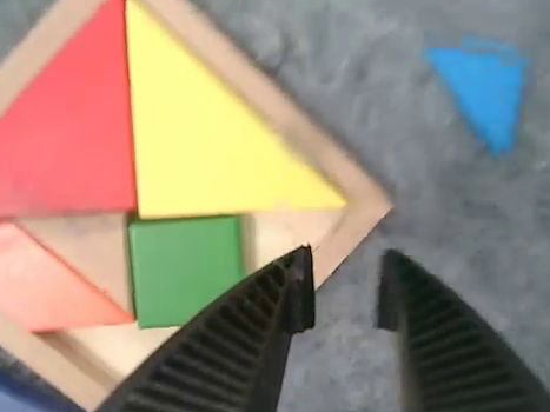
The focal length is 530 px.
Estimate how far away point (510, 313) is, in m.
0.20
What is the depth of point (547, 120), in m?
0.19
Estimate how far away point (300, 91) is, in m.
0.19
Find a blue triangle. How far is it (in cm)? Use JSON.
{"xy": [484, 92], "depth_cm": 18.5}
